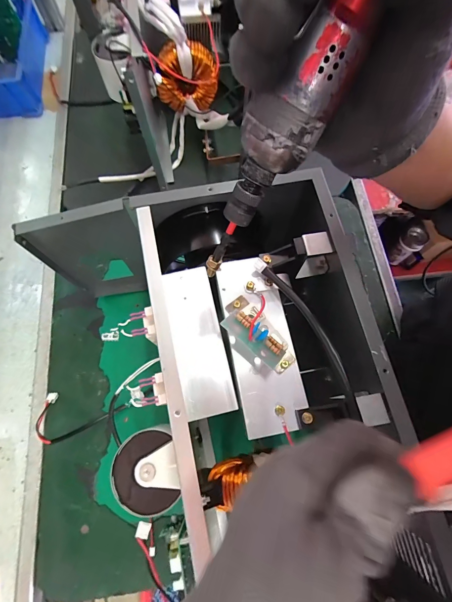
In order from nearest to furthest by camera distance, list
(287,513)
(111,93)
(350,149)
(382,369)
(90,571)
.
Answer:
(287,513)
(350,149)
(382,369)
(90,571)
(111,93)

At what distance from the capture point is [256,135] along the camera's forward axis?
0.478 feet

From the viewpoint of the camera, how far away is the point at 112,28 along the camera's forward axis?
0.522 meters

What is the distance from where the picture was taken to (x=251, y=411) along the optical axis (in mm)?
291

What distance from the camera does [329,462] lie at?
0.138m

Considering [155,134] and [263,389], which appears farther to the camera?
[155,134]

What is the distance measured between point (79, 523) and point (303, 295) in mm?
471

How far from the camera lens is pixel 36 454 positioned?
45.2cm

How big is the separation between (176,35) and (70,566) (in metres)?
0.787

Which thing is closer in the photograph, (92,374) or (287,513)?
(287,513)

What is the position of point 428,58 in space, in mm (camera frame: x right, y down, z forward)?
(86, -103, 123)

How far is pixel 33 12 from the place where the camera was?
69.4 centimetres

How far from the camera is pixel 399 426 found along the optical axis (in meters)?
0.250

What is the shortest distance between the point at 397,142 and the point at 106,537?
56.1 centimetres

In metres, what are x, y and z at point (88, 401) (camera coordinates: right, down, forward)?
(-0.223, 0.163, 0.474)

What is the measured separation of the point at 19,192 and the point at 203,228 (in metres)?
0.476

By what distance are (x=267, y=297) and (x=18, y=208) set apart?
574 millimetres

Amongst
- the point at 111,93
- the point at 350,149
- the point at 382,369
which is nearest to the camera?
the point at 350,149

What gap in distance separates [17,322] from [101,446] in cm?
26.9

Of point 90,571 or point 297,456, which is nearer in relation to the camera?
point 297,456

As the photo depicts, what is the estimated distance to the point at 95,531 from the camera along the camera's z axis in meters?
0.418

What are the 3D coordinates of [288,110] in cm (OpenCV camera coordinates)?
(2.9, -8.8, 13.4)

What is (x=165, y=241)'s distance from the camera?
0.408 m
